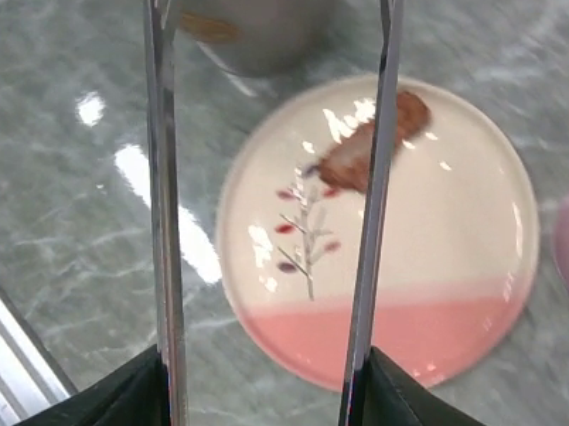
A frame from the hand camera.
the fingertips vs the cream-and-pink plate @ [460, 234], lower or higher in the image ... lower
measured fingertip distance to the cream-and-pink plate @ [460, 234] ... 0.249 m
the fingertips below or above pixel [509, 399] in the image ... above
